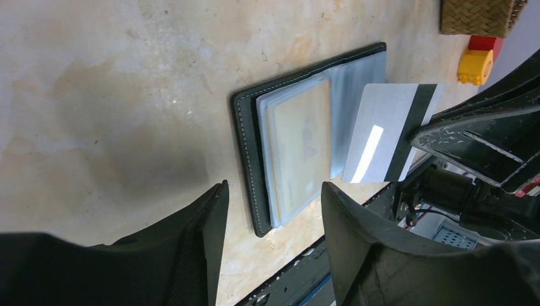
Q: gripper pushed 10 cm where it points... still short of the yellow block seen at (477, 60)?
A: Yep.
Q: Say whether the yellow block seen at (477, 60) is left of the gripper.
A: Nope.
